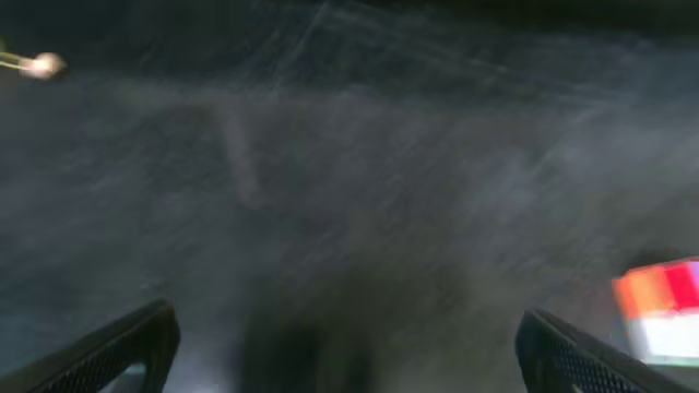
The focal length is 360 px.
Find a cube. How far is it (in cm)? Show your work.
Position in the image: (661, 311)
Opposite edges: (655, 264), (655, 362)
Span in the image = 362 - 264 = 98 px
Physical span ≈ 5.8 cm
Distance = focal length · physical span / span in the image = 360 · 5.8 / 98 = 21.3 cm
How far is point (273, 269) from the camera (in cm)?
20.6
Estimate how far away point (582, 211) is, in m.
0.248
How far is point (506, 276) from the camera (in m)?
0.222
